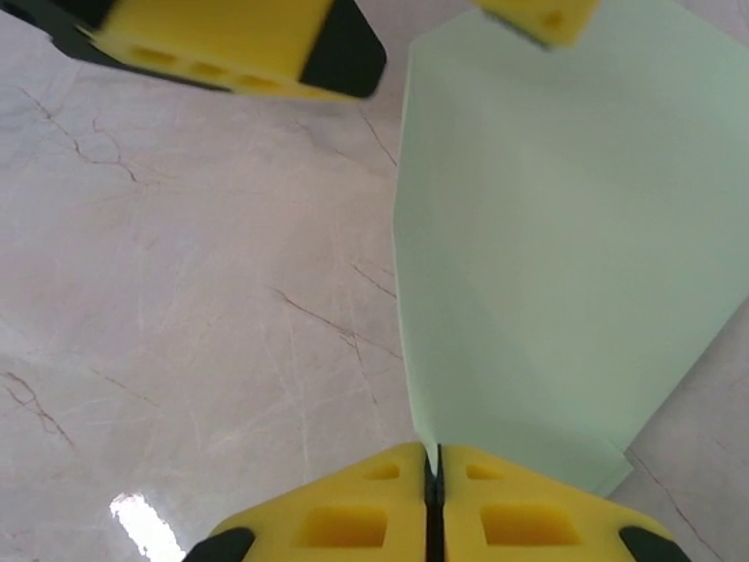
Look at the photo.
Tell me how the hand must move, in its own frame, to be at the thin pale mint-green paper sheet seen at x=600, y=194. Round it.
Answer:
right 0.05 metres / up 0.03 metres / forward 0.07 metres
